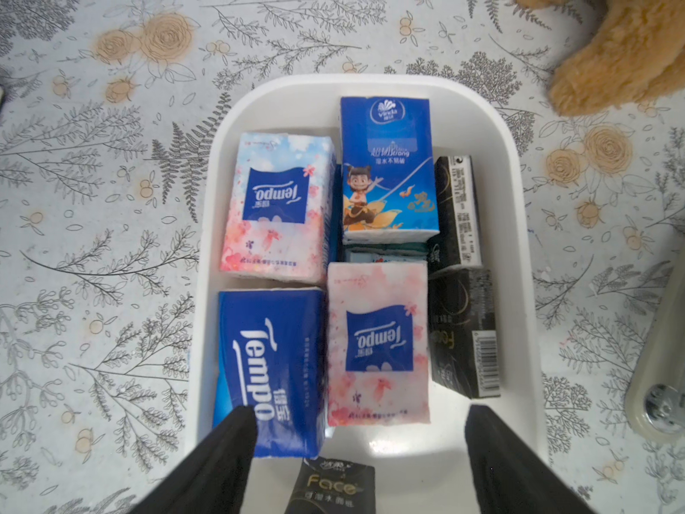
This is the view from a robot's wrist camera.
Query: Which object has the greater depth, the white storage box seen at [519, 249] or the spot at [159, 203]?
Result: spot at [159, 203]
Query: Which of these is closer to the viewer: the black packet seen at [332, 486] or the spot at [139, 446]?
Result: black packet seen at [332, 486]
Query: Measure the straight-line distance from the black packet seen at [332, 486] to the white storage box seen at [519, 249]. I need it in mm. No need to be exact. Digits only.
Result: 152
